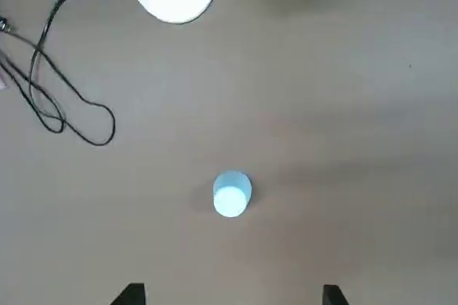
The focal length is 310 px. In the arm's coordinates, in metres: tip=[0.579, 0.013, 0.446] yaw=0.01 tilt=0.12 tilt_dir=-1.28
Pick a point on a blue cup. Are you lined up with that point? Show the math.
Blue cup: pixel (231, 194)
Where the gripper would land: (244, 161)
Error right in the picture ≈ -0.020 m
Error up in the picture ≈ -0.045 m
Picture right, in the arm's axes = (cos(yaw), sin(yaw)) = (cos(0.01), sin(0.01)) = (1.000, 0.010)
Picture up, in the arm's axes = (-sin(yaw), cos(yaw)) = (-0.010, 1.000)
Move = error right · picture right + error up · picture up = -0.020 · (1.000, 0.010) + (-0.045) · (-0.010, 1.000) = (-0.020, -0.045) m
New position = tip + move = (0.579, 0.013) + (-0.020, -0.045) = (0.559, -0.032) m
Length of the move = √((-0.020)² + (-0.045)²) = 0.049 m
Lined up (within 0.02 m)? 0.049 ≥ 0.02, so no
